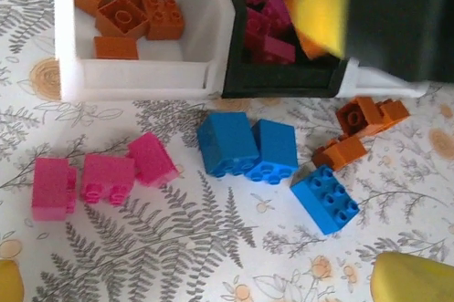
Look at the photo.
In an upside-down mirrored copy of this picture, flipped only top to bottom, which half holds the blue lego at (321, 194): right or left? right
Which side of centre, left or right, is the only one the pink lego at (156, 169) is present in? left
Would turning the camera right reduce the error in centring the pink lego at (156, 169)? no
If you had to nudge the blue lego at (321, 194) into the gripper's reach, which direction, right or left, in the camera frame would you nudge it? left
